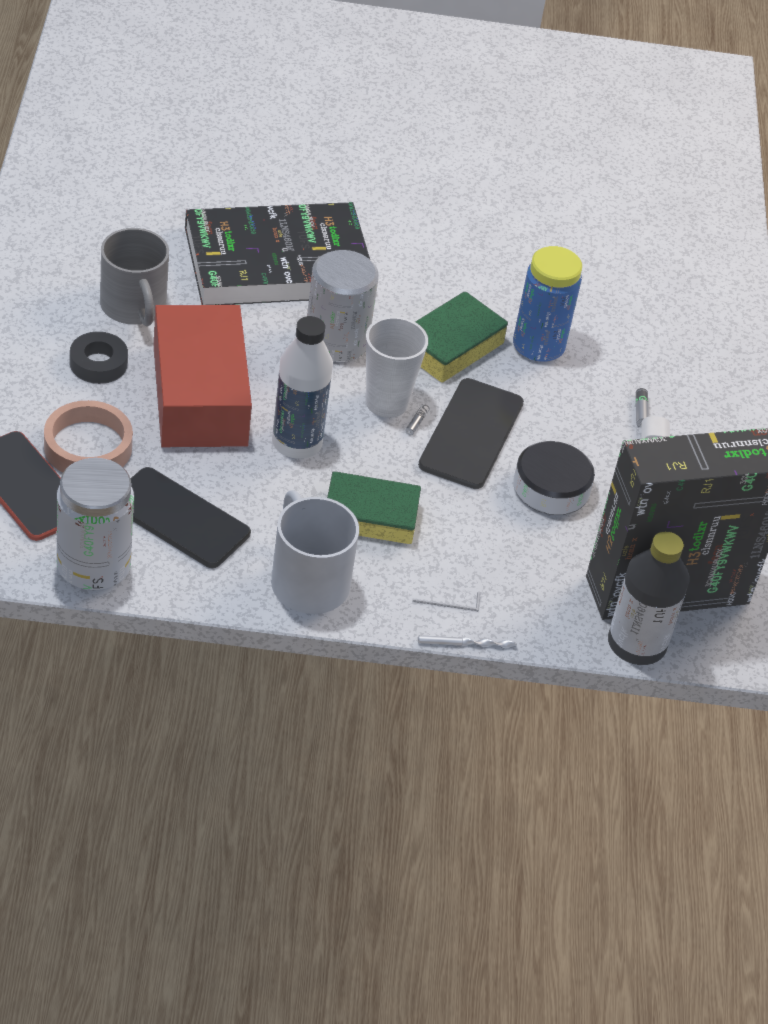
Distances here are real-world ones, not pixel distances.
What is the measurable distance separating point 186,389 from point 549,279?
1.393 ft

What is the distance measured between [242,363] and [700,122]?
83.2 centimetres

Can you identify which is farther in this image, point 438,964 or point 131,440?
point 438,964

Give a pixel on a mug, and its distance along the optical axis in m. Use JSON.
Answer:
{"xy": [133, 275], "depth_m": 2.442}

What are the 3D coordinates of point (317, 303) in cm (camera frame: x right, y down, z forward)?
(-7.4, -23.2, 244.0)

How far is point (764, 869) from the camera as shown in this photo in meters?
3.043

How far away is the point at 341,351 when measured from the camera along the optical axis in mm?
2475

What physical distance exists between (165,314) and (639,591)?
0.628 metres

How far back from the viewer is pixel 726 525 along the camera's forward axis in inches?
86.70

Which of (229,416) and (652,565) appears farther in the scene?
(229,416)

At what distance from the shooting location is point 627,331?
2584mm

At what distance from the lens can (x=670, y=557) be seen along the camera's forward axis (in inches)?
84.35

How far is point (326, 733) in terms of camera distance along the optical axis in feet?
10.224

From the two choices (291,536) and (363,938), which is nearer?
(291,536)

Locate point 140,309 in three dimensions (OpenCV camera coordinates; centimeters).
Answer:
(-27.5, -22.9, 248.0)

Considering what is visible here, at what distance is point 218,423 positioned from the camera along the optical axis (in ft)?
7.722

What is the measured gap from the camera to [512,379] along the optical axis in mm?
2506

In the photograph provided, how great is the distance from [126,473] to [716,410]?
2.376 ft

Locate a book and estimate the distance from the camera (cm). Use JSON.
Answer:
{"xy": [266, 249], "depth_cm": 256.5}
